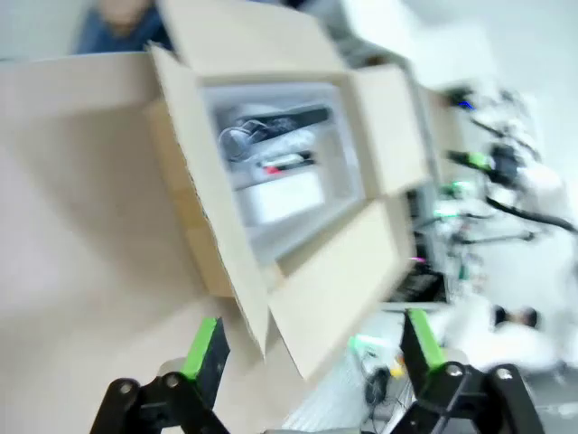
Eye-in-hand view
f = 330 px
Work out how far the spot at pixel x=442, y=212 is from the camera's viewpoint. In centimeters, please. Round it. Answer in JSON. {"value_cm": 178}
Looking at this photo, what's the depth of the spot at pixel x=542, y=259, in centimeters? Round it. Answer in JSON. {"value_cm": 237}
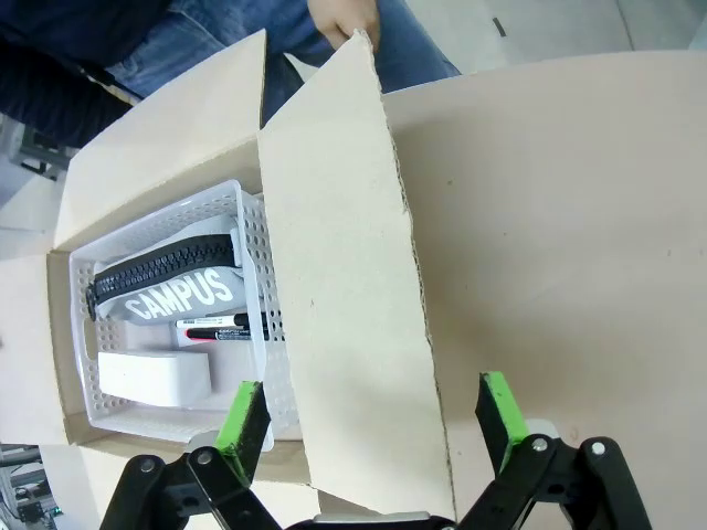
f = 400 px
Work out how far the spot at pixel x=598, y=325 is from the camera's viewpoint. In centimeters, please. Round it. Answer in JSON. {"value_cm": 26}
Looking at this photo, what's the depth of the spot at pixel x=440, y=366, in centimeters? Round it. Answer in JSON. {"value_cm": 30}
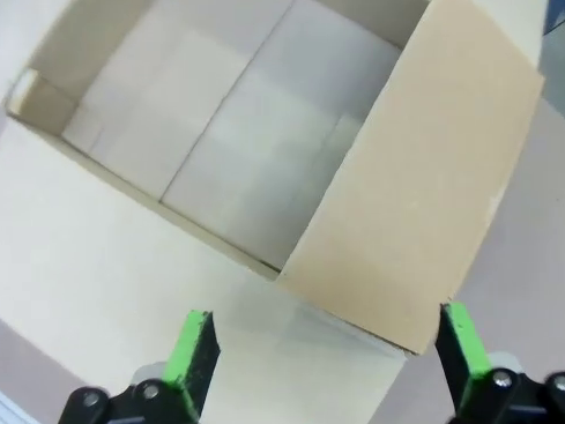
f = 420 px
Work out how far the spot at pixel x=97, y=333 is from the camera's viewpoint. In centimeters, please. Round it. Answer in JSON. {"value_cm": 26}
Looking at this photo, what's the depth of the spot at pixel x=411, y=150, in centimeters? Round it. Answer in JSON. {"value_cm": 25}
